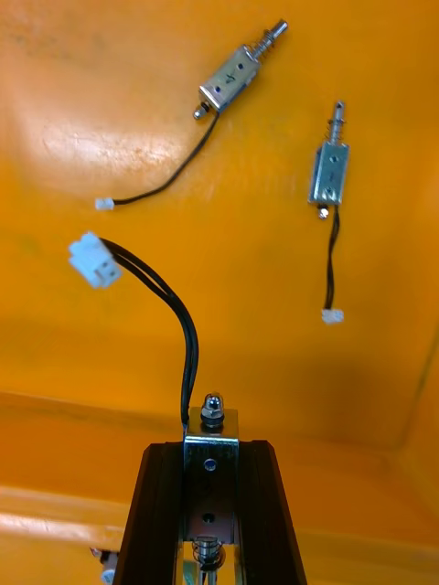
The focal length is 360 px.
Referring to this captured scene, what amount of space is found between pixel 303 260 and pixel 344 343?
58 mm

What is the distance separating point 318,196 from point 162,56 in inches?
4.26

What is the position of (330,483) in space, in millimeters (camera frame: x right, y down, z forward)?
(69, 114, 204)

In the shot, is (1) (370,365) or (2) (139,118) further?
(1) (370,365)

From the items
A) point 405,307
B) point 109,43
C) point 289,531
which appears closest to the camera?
point 289,531

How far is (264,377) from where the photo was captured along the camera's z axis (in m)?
0.225

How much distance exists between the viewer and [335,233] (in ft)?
0.667

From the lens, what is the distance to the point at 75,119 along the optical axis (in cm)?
19.1

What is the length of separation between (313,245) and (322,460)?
0.435ft

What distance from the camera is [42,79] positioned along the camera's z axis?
187mm

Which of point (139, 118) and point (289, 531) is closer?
point (289, 531)

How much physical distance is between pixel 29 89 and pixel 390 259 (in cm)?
21.9

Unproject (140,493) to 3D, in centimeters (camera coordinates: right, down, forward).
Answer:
(-1.6, 4.9, 8.3)

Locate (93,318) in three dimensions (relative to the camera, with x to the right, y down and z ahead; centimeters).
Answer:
(-7.1, 2.1, 21.8)

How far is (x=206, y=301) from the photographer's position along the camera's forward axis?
0.703 feet

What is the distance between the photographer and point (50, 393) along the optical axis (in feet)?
0.755

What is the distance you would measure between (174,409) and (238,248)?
11.2 centimetres

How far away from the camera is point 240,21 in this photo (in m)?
0.179

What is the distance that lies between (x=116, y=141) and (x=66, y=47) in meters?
0.051

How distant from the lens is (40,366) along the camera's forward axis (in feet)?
0.741

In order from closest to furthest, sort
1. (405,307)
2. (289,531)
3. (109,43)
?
(289,531)
(109,43)
(405,307)

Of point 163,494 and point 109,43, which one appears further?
point 109,43

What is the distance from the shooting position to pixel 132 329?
0.219 m
